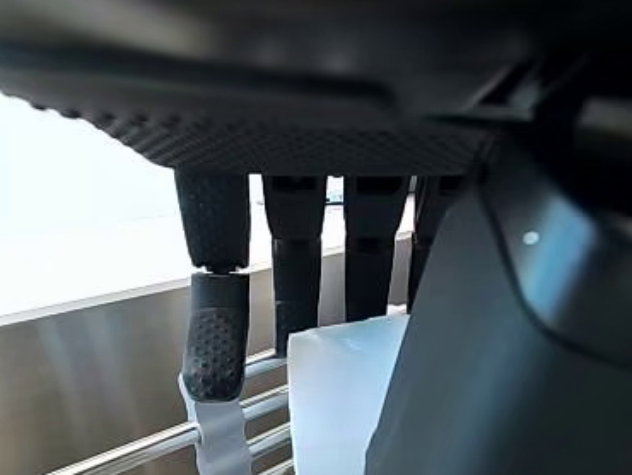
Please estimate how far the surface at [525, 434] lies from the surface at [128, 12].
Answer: 0.051m.
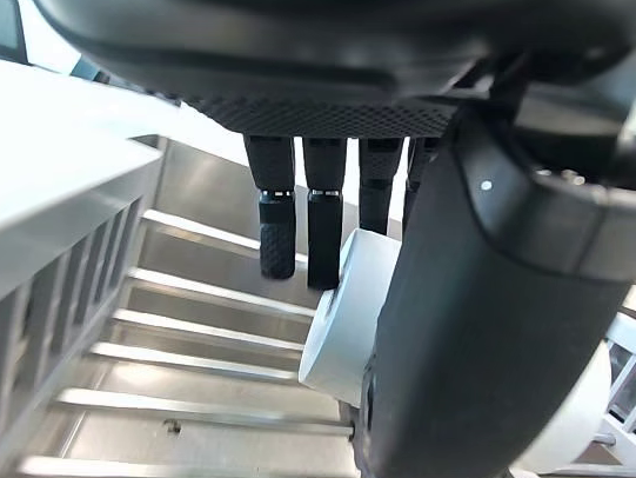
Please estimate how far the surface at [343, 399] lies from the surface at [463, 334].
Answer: 0.084m.
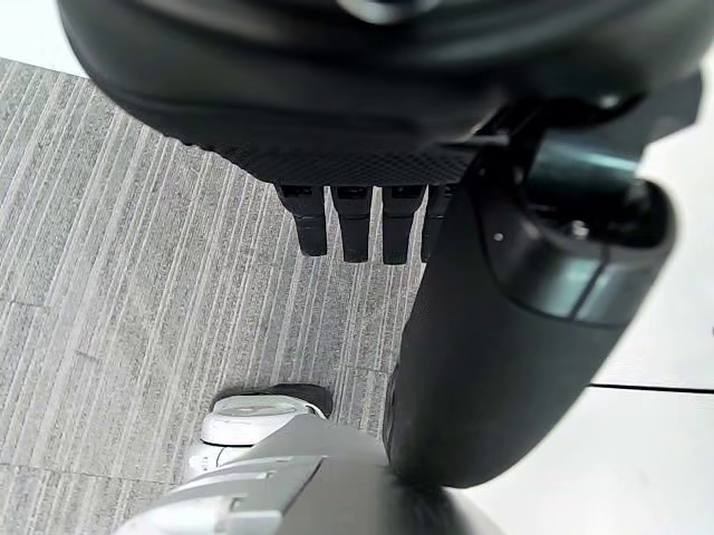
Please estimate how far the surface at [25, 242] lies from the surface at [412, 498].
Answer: 0.747m.
